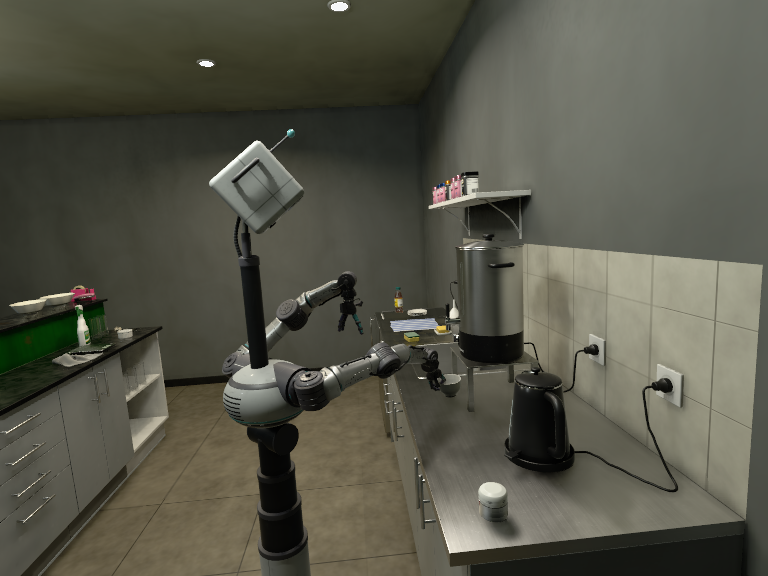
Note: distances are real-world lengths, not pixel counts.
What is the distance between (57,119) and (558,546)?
206.35 inches

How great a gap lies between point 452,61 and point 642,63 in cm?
209.8

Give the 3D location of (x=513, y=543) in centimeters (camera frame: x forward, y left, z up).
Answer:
(86.6, -26.0, -51.2)

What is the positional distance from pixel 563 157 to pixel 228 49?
2.380 meters

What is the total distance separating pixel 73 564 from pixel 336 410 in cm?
198.7

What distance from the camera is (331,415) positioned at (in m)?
3.645

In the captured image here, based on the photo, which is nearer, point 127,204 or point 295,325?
point 295,325

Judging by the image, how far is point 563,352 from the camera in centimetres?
163.7

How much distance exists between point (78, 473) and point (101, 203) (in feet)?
9.672

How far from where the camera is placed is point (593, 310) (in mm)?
1411

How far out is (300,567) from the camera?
1321 millimetres

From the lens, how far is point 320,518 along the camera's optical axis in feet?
7.718

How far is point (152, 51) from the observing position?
2.801m

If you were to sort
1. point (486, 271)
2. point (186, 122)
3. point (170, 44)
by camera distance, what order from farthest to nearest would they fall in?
point (186, 122) > point (170, 44) > point (486, 271)

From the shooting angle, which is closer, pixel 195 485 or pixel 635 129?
pixel 635 129

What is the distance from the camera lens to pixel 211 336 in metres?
4.545

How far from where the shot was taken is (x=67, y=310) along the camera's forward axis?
283.0 cm

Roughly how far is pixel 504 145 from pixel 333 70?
184.8cm

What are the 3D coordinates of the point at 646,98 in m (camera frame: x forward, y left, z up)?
(1.099, -0.668, 0.482)

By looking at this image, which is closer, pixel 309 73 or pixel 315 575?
pixel 315 575

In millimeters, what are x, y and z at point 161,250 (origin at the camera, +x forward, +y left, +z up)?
(4386, 2260, 381)

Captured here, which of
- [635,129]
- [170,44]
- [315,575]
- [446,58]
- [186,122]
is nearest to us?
[635,129]

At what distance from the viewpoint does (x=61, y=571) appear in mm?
2079
